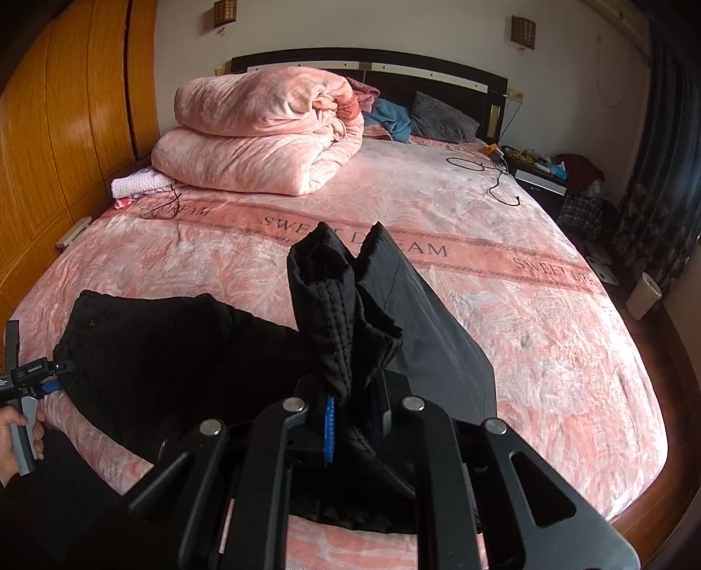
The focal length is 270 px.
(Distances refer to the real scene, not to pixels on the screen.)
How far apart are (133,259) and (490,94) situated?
210.0 centimetres

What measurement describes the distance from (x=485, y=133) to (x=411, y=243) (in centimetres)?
157.7

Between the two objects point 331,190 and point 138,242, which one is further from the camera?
point 331,190

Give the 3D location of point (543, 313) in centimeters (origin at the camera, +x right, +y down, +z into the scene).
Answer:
(37.4, 5.0, 42.5)

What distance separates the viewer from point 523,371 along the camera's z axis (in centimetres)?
33.1

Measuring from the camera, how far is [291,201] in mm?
664

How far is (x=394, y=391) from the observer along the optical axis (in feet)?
0.286

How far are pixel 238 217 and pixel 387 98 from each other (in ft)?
4.765

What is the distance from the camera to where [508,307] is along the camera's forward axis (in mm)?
430

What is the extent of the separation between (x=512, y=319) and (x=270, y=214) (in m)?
0.566

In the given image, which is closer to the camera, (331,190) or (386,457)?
(386,457)

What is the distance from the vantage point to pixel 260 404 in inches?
10.15

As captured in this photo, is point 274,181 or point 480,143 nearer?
point 274,181

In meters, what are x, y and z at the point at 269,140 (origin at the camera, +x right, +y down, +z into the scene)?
(-0.226, -0.404, 0.635)

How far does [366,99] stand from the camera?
1.246m

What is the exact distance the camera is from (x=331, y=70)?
53.53 inches

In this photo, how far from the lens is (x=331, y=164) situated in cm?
78.2
